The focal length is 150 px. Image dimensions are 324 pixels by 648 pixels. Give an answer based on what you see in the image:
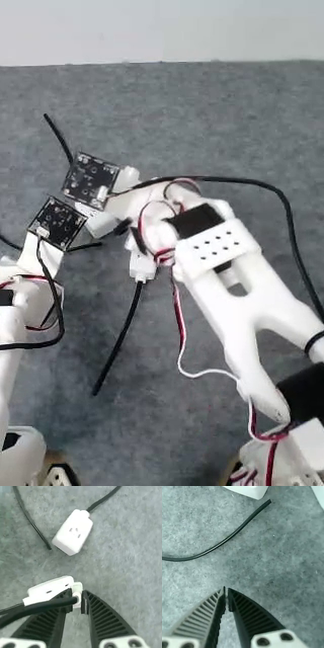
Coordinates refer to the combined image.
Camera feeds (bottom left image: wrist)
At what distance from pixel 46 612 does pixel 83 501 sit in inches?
7.18

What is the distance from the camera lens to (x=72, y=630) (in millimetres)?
212

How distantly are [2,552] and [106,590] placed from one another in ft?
0.503

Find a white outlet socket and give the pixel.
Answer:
[72,536]

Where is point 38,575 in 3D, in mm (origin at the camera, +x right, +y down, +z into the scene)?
(-54, 11, 199)

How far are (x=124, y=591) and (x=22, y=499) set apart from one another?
200 millimetres

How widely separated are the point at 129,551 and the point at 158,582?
9.0 cm

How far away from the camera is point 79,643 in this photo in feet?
0.706

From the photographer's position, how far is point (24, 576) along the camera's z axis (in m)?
0.192

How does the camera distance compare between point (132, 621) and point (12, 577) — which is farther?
point (132, 621)

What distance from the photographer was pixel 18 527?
19.2 cm

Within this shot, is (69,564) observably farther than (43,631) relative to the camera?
Yes

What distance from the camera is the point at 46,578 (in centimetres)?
20.2

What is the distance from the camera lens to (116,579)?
244 millimetres

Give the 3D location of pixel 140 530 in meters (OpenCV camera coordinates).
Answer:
(0.104, -0.065, 0.269)

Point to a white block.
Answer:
(48, 589)

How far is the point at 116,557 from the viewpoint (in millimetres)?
245

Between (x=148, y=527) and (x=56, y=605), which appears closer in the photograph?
(x=56, y=605)

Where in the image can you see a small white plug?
[76,587]

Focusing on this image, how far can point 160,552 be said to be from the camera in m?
0.291
